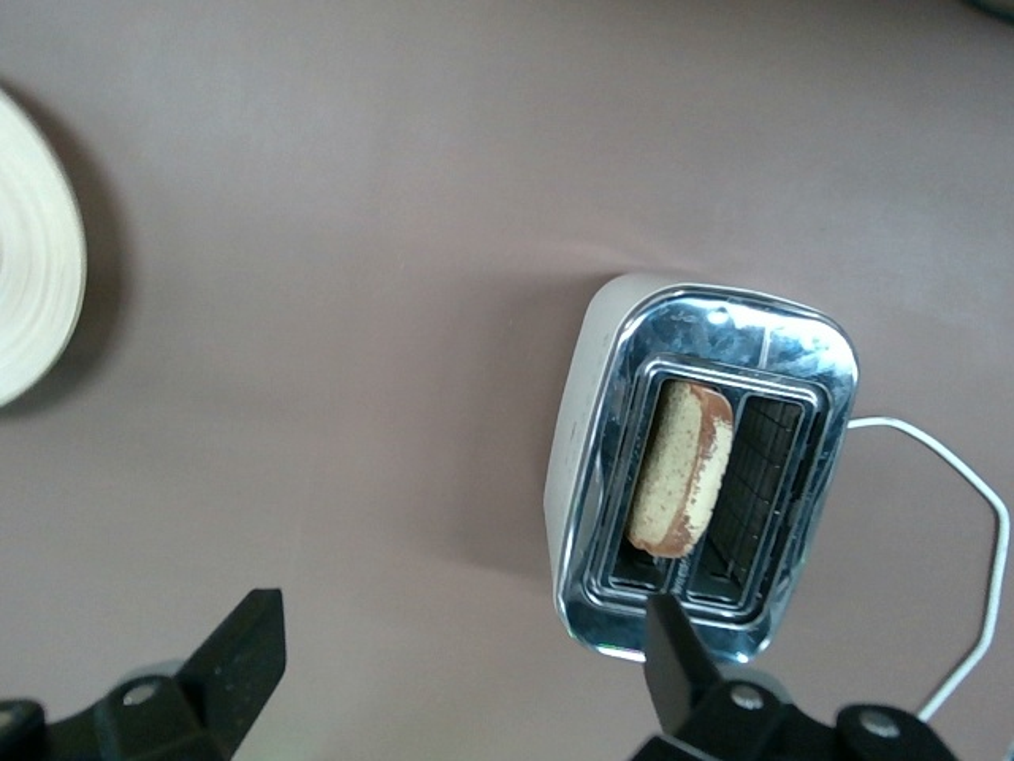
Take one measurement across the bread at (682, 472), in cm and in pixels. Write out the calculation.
Physical span: about 10.1 cm
Edges: (659, 556), (706, 387)
Span in pixels = sqrt((706 - 659)^2 + (556 - 387)^2) = 175 px
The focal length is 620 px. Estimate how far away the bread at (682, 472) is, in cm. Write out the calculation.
Distance from the camera = focal length * physical span / span in pixels = 620 * 10.1 / 175 = 35.8 cm
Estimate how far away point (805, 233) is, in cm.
51.6
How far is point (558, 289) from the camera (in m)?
0.525
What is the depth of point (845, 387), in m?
0.362
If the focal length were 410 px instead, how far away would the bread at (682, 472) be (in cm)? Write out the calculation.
Distance from the camera = focal length * physical span / span in pixels = 410 * 10.1 / 175 = 23.7 cm
